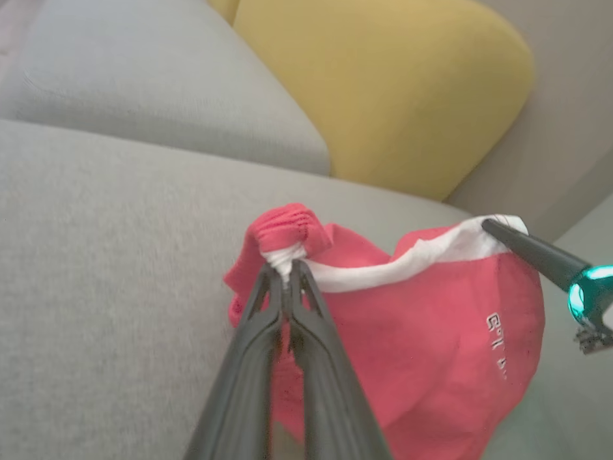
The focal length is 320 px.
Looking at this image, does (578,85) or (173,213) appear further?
(578,85)

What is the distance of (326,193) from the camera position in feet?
1.367

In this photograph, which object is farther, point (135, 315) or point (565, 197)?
point (565, 197)

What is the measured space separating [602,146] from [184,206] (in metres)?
0.768

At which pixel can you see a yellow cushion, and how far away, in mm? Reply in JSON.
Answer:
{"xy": [387, 79], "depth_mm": 638}

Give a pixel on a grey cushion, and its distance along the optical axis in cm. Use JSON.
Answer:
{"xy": [153, 79], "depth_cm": 48.9}

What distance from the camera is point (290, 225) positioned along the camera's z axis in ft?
0.334

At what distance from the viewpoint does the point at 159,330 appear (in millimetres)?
174

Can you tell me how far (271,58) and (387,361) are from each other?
1065 mm

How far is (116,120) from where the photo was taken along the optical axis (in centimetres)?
42.9

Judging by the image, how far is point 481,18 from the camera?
566 mm

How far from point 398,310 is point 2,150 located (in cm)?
30.6

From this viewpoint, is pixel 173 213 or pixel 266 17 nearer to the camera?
pixel 173 213

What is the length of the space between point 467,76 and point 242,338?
661mm

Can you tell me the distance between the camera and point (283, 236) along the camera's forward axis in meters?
0.098

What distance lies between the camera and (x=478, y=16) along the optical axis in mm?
568

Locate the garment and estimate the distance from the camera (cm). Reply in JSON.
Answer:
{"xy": [433, 333], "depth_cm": 17.9}

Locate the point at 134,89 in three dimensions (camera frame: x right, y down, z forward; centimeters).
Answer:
(-25.2, -20.7, 45.3)

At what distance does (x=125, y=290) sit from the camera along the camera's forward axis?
0.181m

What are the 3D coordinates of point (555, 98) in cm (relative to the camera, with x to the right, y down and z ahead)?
(51.5, -27.2, 68.5)
